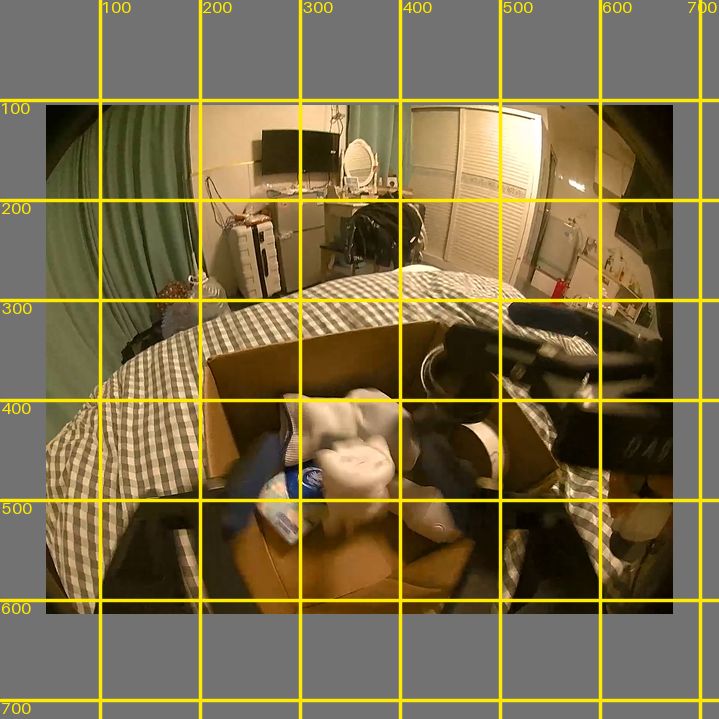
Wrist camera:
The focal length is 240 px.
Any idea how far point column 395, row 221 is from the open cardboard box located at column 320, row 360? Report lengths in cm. ~126.5 cm
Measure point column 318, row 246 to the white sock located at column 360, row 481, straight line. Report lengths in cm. ~196.9 cm
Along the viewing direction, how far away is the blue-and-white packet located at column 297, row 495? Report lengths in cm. ~16.4 cm
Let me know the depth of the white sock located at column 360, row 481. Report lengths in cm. ~14.3 cm
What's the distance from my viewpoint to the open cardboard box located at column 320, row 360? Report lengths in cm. ~19.1 cm
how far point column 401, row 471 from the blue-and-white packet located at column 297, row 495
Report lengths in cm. ~8.8 cm
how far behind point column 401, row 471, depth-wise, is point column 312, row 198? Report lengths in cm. ~127.7 cm
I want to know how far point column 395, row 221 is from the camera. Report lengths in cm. ~111.8 cm
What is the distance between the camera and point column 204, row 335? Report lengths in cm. ~33.9 cm
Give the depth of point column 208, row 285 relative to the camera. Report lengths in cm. ~120.7 cm
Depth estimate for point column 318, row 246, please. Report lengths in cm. ~175.7 cm
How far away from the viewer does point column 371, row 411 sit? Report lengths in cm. ~18.9 cm
